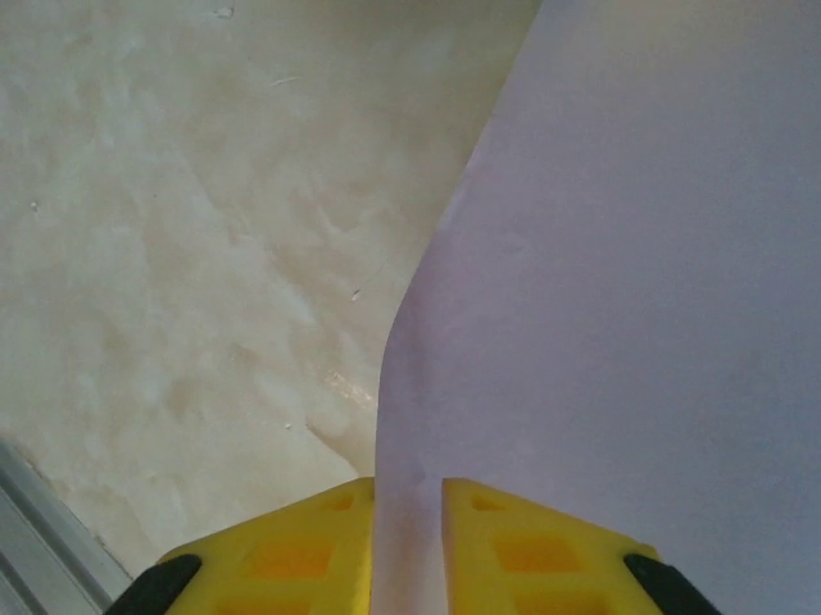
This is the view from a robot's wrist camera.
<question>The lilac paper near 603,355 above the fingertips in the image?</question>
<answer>yes</answer>
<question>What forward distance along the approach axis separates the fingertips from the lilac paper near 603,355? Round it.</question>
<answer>~2 cm</answer>
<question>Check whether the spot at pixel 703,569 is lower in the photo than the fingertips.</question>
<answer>yes</answer>
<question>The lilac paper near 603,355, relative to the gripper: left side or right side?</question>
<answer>right</answer>
